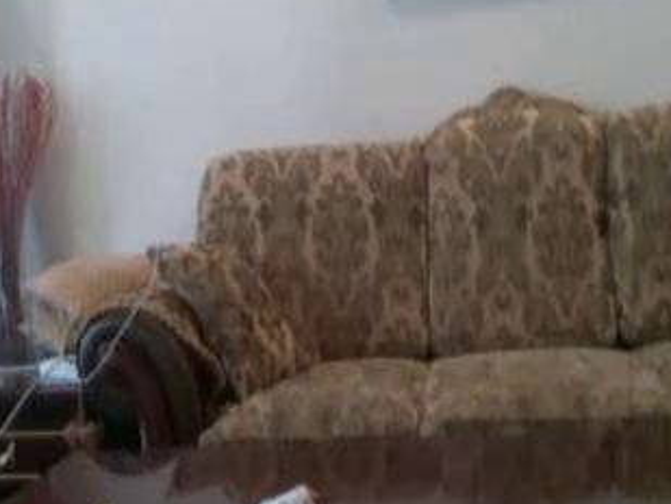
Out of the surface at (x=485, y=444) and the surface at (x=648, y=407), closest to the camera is the surface at (x=485, y=444).
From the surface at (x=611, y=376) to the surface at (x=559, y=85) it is 1.00 m.
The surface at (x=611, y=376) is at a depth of 1.64 m.
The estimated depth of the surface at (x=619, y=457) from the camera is 1.01 m.
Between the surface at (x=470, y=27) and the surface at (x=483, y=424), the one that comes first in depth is the surface at (x=483, y=424).
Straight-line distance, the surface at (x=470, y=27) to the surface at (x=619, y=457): 1.65 m.
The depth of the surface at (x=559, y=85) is 2.42 m.
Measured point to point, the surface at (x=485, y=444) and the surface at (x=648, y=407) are 0.55 m apart.
